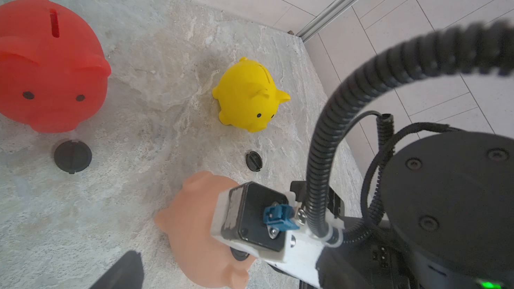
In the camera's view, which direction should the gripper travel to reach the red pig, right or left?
Left.
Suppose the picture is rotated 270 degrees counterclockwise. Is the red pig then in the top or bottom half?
Top.
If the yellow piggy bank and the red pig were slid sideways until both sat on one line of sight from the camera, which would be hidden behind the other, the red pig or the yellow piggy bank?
The yellow piggy bank.
